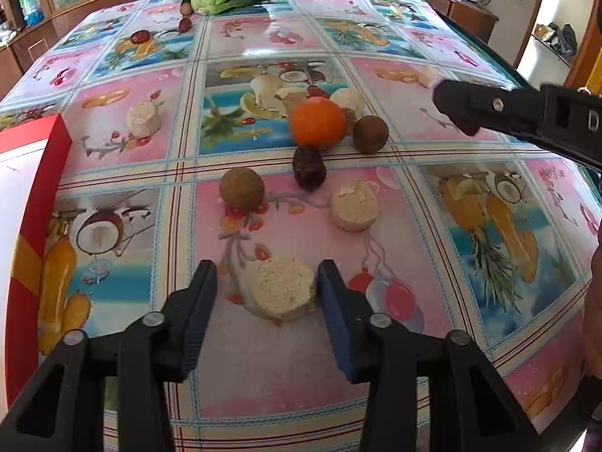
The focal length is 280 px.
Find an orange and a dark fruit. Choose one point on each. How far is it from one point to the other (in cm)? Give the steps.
Orange: pixel (317, 123), depth ≈ 15.4 cm
Dark fruit: pixel (309, 170), depth ≈ 14.9 cm
Offset in the image plane ≈ 2.9 cm
Depth offset = 15.4 - 14.9 = 0.5 cm
Total distance = sqrt(offset in the image plane^2 + depth offset^2) = sqrt(2.9^2 + 0.5^2) = 2.9 cm
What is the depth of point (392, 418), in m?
0.041
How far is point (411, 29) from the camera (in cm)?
35.3
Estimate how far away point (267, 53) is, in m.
0.258
